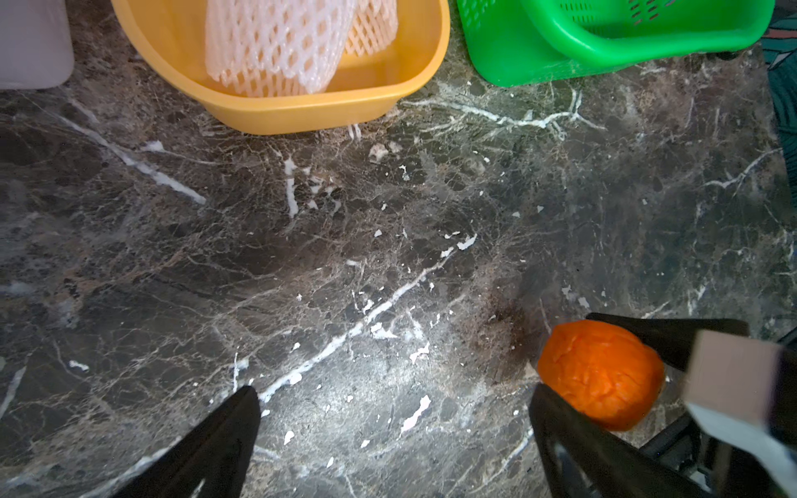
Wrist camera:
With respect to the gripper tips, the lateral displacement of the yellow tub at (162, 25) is 11.9 centimetres left.
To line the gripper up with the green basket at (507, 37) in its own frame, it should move 8.1 centimetres right and 11.9 centimetres up.
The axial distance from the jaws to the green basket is 17.2 centimetres.
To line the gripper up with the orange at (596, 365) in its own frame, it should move 12.9 centimetres right and 5.7 centimetres down.
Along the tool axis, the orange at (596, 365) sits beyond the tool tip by 6.2 centimetres.
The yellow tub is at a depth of 14.5 centimetres.
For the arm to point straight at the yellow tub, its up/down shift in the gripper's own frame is 11.7 centimetres up.
